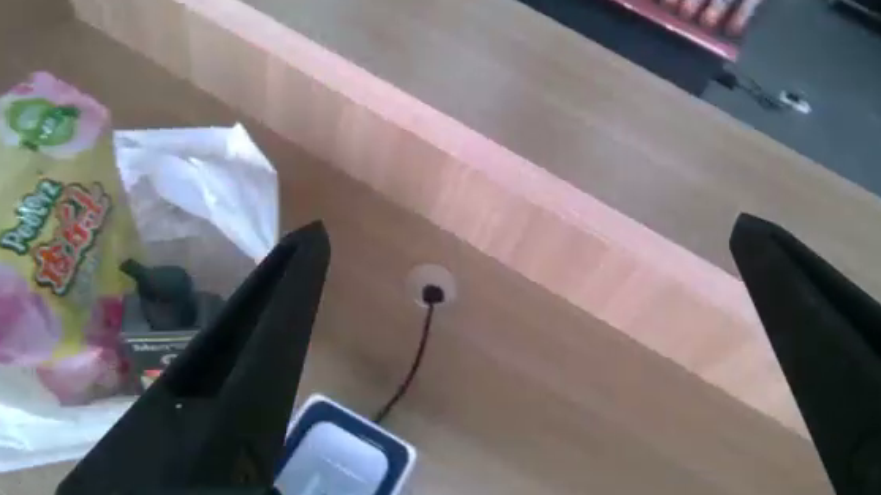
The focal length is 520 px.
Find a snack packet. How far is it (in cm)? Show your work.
Location: (51, 339)
Edge pixels: (60, 81), (60, 402)
Size in the image = 402 - 81 = 321 px
Physical size ≈ 21.8 cm
Distance from the camera = focal length · physical size / size in the image = 520 · 21.8 / 321 = 35.3 cm
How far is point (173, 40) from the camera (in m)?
0.54
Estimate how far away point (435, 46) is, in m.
0.34
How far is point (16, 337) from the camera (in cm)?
32.1
